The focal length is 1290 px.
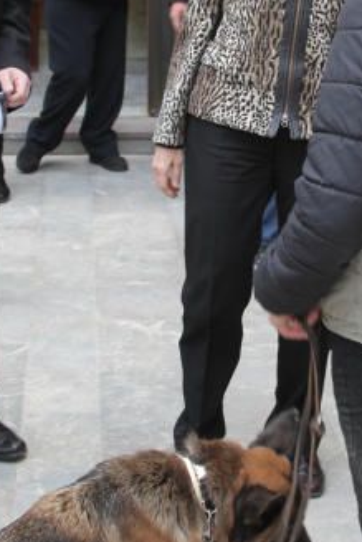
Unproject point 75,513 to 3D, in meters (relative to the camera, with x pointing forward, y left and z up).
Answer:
(2.77, 0.22, -0.51)

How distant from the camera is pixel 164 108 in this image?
3.73m

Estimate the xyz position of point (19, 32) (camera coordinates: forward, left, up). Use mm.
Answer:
(3980, 502, 740)

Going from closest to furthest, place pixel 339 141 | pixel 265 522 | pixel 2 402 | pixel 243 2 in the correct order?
pixel 339 141, pixel 265 522, pixel 243 2, pixel 2 402

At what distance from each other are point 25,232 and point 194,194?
2782 millimetres

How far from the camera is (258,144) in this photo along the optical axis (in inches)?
142

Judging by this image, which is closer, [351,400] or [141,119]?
[351,400]

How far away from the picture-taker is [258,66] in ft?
11.5

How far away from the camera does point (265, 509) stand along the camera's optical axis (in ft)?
9.02

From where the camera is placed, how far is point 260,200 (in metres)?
3.71

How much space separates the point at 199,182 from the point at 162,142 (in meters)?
0.16

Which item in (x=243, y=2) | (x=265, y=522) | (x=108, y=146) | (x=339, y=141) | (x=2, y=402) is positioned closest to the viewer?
(x=339, y=141)

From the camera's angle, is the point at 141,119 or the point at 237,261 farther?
the point at 141,119

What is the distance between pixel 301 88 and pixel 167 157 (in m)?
0.49

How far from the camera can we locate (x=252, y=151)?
3606 millimetres

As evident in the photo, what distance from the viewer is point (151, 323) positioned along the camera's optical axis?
17.4 ft

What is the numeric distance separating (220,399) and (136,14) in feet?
35.8

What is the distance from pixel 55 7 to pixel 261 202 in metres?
3.96

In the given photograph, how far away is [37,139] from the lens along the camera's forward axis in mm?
7423

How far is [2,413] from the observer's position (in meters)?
4.48

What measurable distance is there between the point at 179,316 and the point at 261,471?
254 cm

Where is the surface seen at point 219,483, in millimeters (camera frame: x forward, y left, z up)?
(2797, -82, -456)

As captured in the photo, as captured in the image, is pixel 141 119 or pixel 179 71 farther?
pixel 141 119
